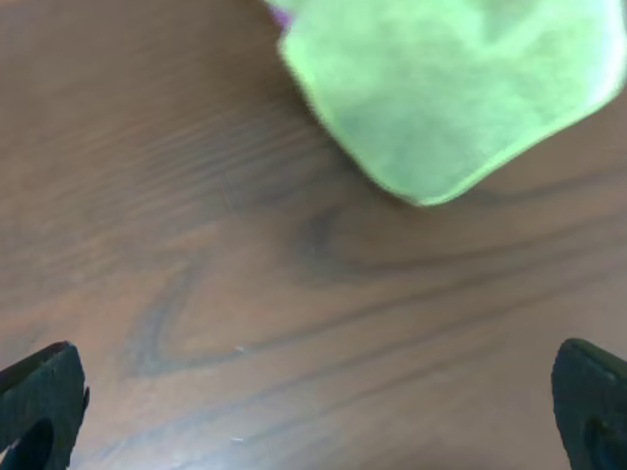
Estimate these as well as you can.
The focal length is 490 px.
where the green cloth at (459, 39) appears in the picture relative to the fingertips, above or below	Above.
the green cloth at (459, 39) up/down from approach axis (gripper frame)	4.3 centimeters up.
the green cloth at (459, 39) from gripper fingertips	21.5 centimeters.
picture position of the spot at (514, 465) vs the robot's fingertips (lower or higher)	Lower.
